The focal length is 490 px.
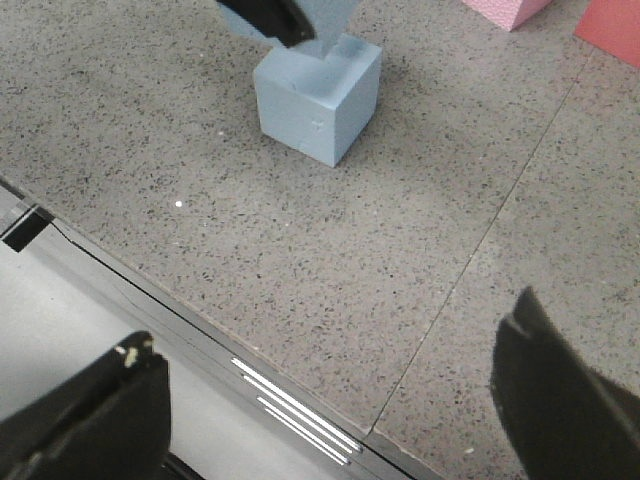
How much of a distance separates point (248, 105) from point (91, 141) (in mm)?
113

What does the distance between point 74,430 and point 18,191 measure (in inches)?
12.13

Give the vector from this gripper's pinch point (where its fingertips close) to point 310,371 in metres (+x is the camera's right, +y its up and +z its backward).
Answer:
(-0.006, -0.047, -0.157)

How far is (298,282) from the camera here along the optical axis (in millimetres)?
299

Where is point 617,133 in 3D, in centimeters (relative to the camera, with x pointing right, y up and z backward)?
(21.3, 6.7, -35.3)

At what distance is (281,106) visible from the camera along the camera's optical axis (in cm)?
31.2

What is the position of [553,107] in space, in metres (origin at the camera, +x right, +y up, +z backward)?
(0.173, 0.089, -0.364)

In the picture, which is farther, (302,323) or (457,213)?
(457,213)

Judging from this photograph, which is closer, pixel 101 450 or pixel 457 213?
pixel 101 450

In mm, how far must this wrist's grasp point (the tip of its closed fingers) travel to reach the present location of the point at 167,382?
39

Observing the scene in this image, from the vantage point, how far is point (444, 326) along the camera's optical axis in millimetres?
286

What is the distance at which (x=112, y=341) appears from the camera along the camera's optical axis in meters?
1.174

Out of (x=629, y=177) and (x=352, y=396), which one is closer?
(x=352, y=396)

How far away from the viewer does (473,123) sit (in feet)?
1.171

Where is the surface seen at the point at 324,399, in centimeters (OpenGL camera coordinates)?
(0.4, -9.2, -26.7)

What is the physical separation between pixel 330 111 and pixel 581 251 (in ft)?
0.584

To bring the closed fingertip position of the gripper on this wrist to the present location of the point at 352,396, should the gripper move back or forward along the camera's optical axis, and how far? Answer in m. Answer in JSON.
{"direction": "forward", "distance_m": 0.151}

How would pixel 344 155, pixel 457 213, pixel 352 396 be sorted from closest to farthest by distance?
1. pixel 352 396
2. pixel 457 213
3. pixel 344 155

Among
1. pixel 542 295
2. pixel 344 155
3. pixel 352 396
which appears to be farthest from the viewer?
pixel 344 155

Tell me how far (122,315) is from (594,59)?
1121 millimetres

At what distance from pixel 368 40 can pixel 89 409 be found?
14.62 inches

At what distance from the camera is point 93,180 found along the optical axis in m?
0.334

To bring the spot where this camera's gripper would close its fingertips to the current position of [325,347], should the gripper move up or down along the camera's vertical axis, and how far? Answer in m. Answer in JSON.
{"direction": "down", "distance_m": 0.036}

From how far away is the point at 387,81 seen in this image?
377 millimetres

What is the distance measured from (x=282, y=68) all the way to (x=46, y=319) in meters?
1.143

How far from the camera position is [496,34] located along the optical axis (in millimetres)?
400

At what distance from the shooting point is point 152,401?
107 mm
